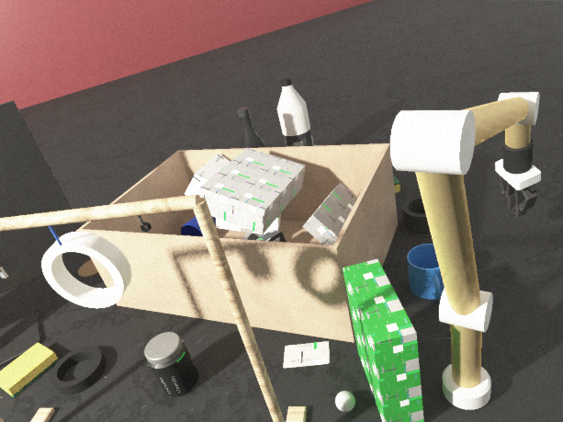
<question>How far off is the mug seen at column 424, row 278 from whoever took this picture?</question>
<answer>The depth is 877 millimetres.</answer>
<question>For this image, determine the depth of the box seen at column 386, row 346.</question>
<answer>Maybe 583 millimetres.</answer>
<question>Depth estimate for the spot at column 132, row 390, please.</question>
<answer>I'd estimate 869 millimetres.</answer>
<question>Can you tell how far the ball seen at column 344, row 401 is from the camera?</question>
<answer>The camera is 711 millimetres from the ball seen at column 344, row 401.</answer>
<question>Need depth of the spot at column 154, row 114 from the camera.</question>
<answer>2551 millimetres.</answer>
<question>Depth-wise, which is further back, the spot at column 348, row 183 or the spot at column 341, row 297?</question>
<answer>I think the spot at column 348, row 183.</answer>
<question>From the camera, how far is the spot at column 309, row 241?</question>
<answer>Somewhere near 1164 millimetres.</answer>
<question>How far away from the viewer does the spot at column 41, row 412 sit?</question>
<answer>Estimated at 857 millimetres.</answer>
